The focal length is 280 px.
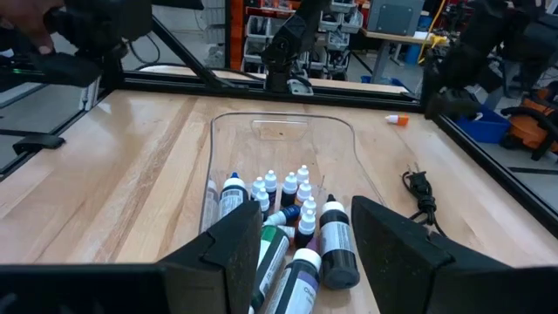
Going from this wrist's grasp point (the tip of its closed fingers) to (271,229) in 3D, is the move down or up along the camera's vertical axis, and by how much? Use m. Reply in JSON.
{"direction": "down", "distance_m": 0.052}

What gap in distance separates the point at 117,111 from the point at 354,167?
439 millimetres

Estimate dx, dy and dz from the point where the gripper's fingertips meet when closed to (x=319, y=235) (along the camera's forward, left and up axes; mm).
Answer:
(188, -31, -61)

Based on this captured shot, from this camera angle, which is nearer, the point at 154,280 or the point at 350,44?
the point at 154,280

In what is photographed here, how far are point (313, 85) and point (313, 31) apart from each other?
0.472ft

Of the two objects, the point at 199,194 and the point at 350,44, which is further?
the point at 350,44

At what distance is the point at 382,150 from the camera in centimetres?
50.5

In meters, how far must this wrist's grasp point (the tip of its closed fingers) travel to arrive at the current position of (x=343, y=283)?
0.179

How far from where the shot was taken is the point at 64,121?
0.473m

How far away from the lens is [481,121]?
2356mm

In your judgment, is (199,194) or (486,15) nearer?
(199,194)

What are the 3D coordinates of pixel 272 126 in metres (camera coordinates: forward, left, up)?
(0.537, 0.014, 0.064)

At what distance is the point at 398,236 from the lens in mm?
72

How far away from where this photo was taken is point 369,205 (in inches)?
3.73

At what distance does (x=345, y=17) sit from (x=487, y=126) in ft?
4.991

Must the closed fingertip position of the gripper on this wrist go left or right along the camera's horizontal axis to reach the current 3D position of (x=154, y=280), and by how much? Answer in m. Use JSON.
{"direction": "left", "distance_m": 0.026}

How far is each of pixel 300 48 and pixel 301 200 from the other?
365 mm

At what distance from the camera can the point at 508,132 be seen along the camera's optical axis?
2.400 metres

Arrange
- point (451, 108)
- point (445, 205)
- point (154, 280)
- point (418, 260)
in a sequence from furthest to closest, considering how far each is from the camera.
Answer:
point (451, 108), point (445, 205), point (418, 260), point (154, 280)

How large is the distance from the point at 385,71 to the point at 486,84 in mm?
3235

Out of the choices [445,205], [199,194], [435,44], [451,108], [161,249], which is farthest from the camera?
[435,44]

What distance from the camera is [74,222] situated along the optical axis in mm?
304

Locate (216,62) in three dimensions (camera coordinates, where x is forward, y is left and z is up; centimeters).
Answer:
(267.5, 60.1, 92.7)

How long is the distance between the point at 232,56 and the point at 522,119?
2498 millimetres

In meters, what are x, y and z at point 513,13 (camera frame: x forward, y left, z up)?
(0.394, -0.328, 0.206)

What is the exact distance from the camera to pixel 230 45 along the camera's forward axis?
2.395m

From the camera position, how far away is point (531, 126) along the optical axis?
226.9cm
